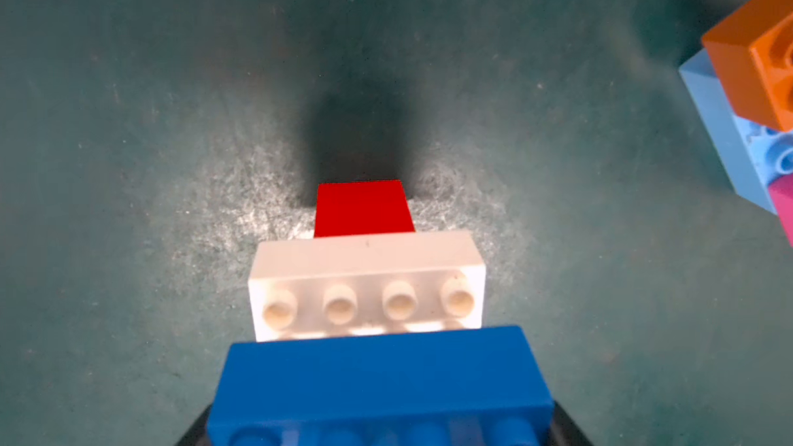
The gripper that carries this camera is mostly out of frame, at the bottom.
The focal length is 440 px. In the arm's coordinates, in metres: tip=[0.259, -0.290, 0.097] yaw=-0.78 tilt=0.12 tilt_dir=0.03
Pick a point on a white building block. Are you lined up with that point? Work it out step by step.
White building block: at (363, 284)
Spot straight below the gripper: (378, 438)
Offset right in the image ≈ -0.002 m
Offset up in the image ≈ 0.021 m
Image right, in the arm's axes = (cos(yaw), sin(yaw)) = (cos(-0.78), sin(-0.78)) = (0.711, -0.703)
Image up, in the arm's axes = (-sin(yaw), cos(yaw)) = (0.703, 0.711)
Move = offset right × image right + offset up × image up = -0.002 × (0.711, -0.703) + 0.021 × (0.703, 0.711) = (0.013, 0.016) m
Target = tip + move = (0.259, -0.290) + (0.013, 0.016) = (0.272, -0.274) m
Length of the move = √(0.013² + 0.016²) = 0.021 m
Lined up (within 0.02 m)? 0.021 ≥ 0.02, so no
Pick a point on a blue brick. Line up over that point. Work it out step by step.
Blue brick: at (358, 431)
Spot straight below the gripper: (378, 438)
Offset right in the image ≈ -0.005 m
Offset up in the image ≈ 0.016 m
Image right, in the arm's axes = (cos(yaw), sin(yaw)) = (cos(-0.78), sin(-0.78)) = (0.711, -0.703)
Image up, in the arm's axes = (-sin(yaw), cos(yaw)) = (0.703, 0.711)
Move = offset right × image right + offset up × image up = -0.005 × (0.711, -0.703) + 0.016 × (0.703, 0.711) = (0.008, 0.015) m
Target = tip + move = (0.259, -0.290) + (0.008, 0.015) = (0.267, -0.275) m
Length of the move = √(0.008² + 0.015²) = 0.017 m
Lined up already (within 0.02 m)? 0.017 < 0.02, so yes
